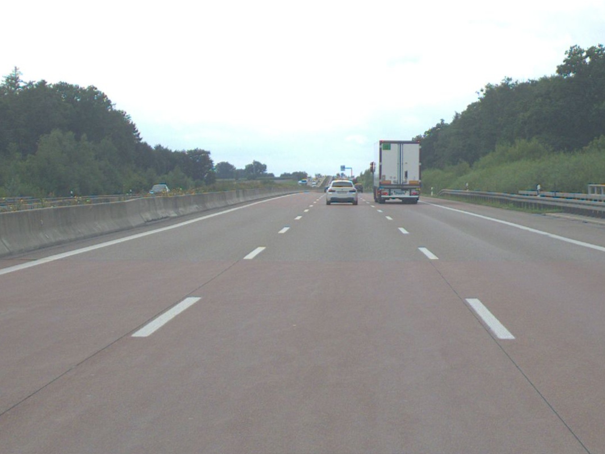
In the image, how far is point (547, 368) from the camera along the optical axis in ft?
51.3

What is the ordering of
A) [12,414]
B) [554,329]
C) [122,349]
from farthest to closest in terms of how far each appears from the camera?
[554,329] > [122,349] > [12,414]

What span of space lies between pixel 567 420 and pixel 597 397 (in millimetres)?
1338

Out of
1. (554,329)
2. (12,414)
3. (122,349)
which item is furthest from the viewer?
(554,329)

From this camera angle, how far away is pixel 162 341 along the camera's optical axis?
18.2m

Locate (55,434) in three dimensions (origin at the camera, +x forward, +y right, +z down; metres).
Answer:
(11.65, -1.47, 1.23)

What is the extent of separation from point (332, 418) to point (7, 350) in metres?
5.40

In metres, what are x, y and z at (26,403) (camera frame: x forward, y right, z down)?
(13.21, -1.85, 1.18)

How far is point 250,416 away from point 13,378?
2.90 m

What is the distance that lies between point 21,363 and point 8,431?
167 inches

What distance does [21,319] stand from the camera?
20.8 metres

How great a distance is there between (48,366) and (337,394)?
304 cm

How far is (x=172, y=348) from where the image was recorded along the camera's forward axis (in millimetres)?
17394

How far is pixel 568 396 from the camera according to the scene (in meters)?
13.7

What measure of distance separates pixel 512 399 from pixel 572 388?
33.2 inches

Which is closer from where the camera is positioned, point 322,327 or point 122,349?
point 122,349

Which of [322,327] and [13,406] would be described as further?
[322,327]

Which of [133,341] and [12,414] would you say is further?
[133,341]

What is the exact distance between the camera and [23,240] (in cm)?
3782

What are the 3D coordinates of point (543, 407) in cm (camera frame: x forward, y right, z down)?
(1305, 162, 121)

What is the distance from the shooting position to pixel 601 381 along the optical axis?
14.6 meters

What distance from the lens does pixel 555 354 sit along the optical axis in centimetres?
1696

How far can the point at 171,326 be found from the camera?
19.8 metres
